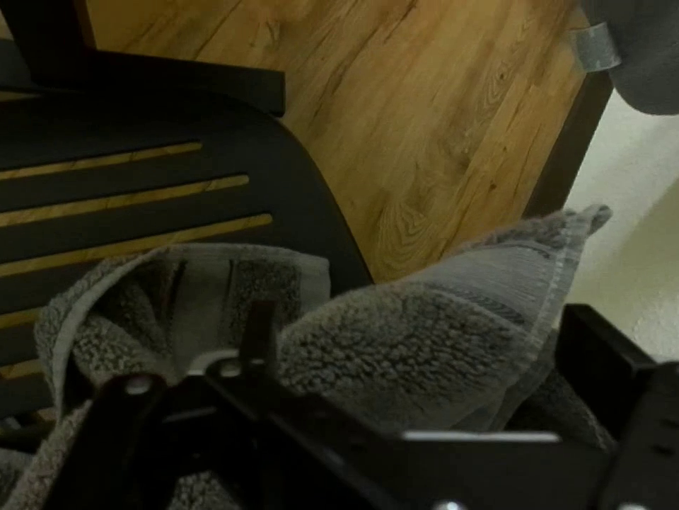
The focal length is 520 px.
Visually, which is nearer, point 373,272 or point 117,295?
point 117,295

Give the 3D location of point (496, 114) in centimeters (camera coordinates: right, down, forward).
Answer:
(30.3, -27.1, 101.0)

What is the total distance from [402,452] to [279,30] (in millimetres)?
952

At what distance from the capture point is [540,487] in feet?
0.28

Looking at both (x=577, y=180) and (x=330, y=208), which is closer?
(x=330, y=208)

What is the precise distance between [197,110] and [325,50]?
2.293ft

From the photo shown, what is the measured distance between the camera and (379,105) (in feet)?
3.10

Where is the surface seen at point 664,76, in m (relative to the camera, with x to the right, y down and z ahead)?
(0.301, -0.165, 0.492)

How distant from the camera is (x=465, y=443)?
0.313 feet

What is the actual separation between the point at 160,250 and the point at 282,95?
600 mm

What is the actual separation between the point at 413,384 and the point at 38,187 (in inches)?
8.97

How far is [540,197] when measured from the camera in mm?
937

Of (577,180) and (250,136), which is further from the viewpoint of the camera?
(577,180)

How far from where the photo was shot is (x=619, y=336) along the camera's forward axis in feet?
0.45

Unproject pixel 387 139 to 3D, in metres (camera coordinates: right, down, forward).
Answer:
(0.085, -0.206, 0.935)

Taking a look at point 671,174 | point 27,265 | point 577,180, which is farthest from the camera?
point 577,180

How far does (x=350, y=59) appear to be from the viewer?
950mm

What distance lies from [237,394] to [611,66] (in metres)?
0.56

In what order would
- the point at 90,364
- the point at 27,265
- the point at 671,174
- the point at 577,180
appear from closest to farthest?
1. the point at 90,364
2. the point at 27,265
3. the point at 671,174
4. the point at 577,180

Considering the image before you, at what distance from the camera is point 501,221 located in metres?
0.96

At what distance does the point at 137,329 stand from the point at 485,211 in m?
0.81

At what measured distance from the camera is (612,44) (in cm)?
51.8

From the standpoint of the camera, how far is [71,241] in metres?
0.27
